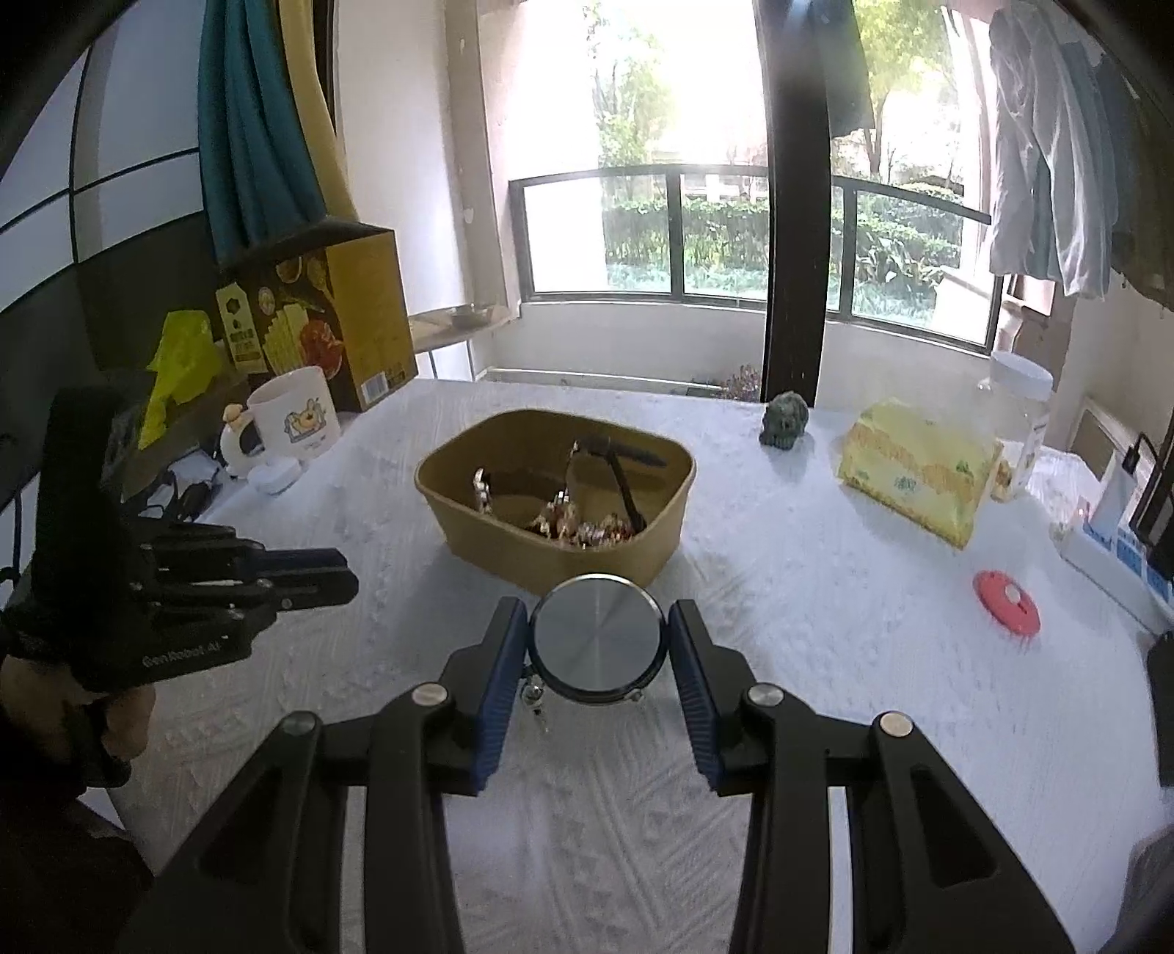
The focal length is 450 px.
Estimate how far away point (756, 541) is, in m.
0.275
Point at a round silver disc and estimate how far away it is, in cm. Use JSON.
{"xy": [596, 627], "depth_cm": 11.3}
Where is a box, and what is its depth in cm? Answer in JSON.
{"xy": [515, 439], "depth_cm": 33.9}
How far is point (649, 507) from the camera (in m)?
0.299
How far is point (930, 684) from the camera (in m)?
0.165
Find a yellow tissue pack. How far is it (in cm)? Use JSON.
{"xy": [923, 468], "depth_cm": 25.2}
